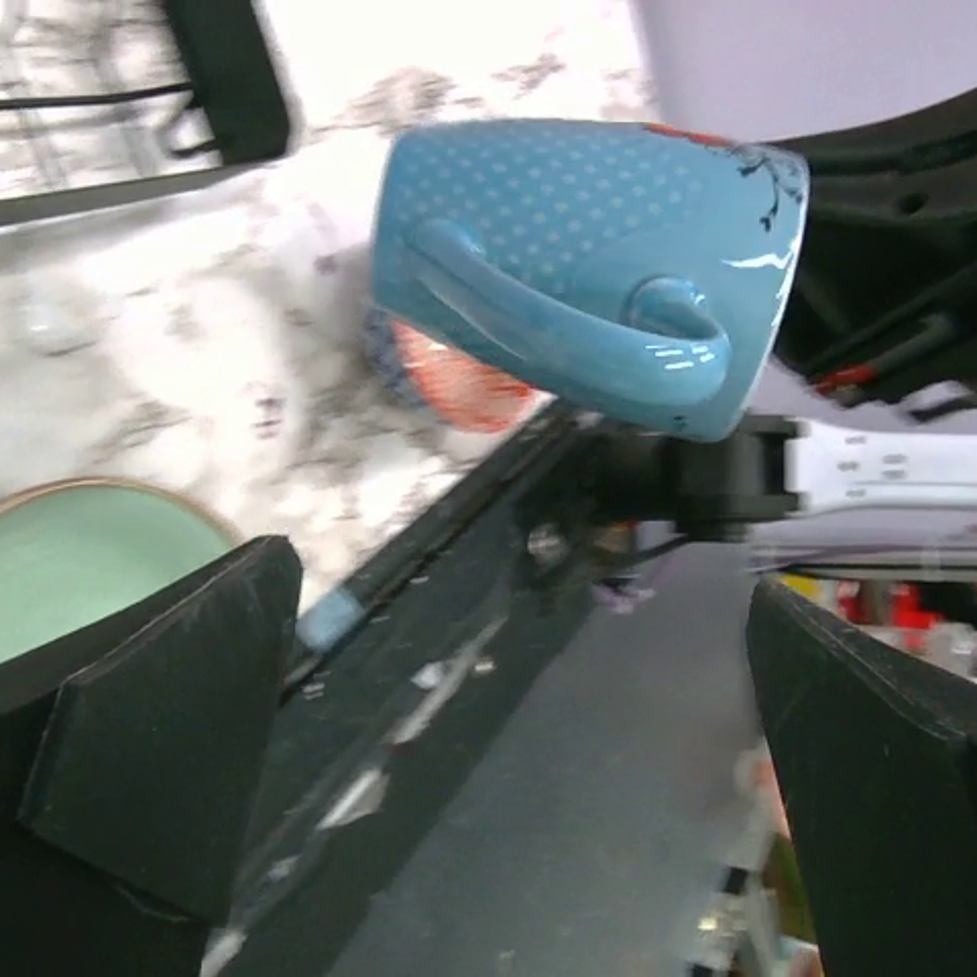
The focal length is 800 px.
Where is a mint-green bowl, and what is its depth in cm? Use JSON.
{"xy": [66, 554], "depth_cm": 26.1}
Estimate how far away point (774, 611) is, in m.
0.128
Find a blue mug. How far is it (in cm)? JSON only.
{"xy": [609, 263], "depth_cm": 18.6}
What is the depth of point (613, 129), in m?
0.201
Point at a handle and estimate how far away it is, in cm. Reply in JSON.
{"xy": [636, 365], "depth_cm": 16.9}
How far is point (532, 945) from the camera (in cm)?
52.4
